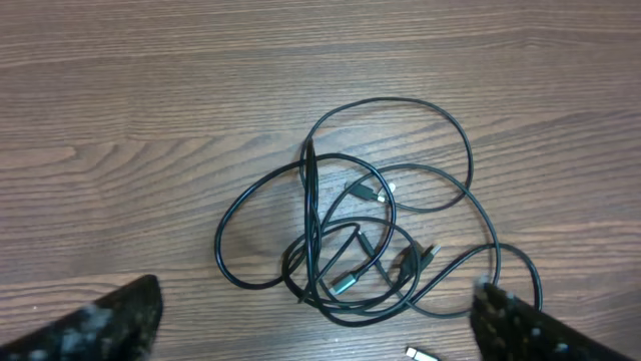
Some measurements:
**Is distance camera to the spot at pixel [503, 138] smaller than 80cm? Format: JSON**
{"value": true}

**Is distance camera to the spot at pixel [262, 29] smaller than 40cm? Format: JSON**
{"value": true}

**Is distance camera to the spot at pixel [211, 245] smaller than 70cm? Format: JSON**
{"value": true}

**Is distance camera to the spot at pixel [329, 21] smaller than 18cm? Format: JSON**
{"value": false}

